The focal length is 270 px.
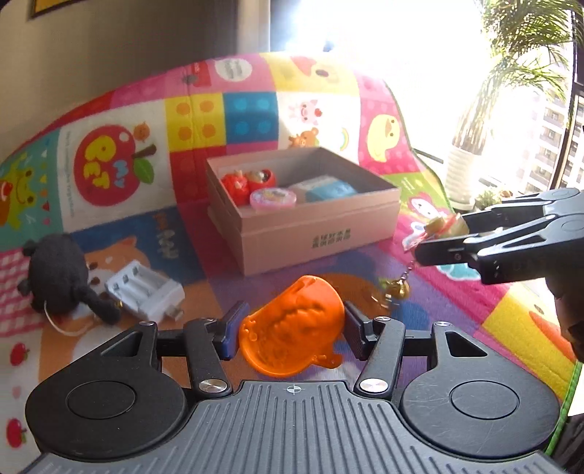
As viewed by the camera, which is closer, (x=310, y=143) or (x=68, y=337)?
(x=68, y=337)

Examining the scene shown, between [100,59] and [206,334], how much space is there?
4.258 feet

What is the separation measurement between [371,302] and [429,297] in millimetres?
65

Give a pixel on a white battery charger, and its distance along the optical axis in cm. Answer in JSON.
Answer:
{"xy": [144, 291], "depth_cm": 23.2}

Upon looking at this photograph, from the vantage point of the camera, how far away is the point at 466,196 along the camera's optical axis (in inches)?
60.56

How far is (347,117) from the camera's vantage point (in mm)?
531

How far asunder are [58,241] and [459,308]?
41.1cm

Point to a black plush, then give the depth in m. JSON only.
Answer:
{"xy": [61, 276], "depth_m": 0.184}

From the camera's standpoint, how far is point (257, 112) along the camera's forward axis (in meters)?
0.442

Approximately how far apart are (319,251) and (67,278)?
0.261 metres

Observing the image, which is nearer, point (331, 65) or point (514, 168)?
point (331, 65)

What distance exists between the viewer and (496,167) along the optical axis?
1.576 meters

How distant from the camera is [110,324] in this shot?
20.3 cm

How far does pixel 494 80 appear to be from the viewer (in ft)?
3.689

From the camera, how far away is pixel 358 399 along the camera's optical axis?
5.6cm

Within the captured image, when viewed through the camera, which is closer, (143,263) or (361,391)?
(361,391)

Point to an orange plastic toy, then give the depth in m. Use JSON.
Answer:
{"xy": [295, 335], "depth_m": 0.115}

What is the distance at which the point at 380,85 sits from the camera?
0.553 meters

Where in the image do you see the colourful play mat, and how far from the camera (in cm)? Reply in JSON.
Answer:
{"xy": [120, 237], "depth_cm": 32.1}

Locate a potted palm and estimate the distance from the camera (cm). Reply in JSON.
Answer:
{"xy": [471, 145], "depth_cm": 138.9}

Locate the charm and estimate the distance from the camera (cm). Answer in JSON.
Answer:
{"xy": [443, 225], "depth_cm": 18.4}

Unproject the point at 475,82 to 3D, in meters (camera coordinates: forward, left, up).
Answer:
(1.251, -1.201, 1.039)

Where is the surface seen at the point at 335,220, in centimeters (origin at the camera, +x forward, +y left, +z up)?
(27.7, -4.5, 2.1)
